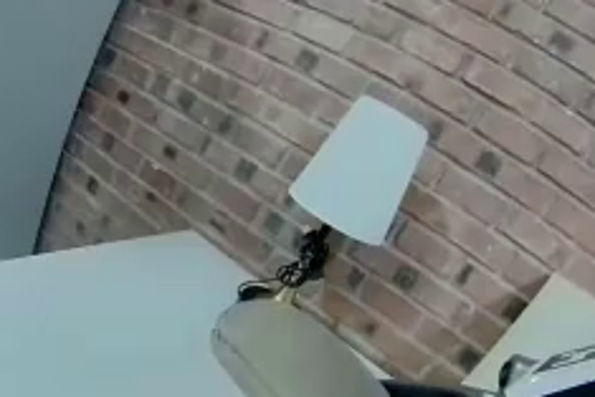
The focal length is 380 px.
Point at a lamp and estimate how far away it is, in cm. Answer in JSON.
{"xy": [353, 188], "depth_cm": 51.2}
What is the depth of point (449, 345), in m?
0.66
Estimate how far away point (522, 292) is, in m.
0.60
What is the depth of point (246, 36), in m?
0.69
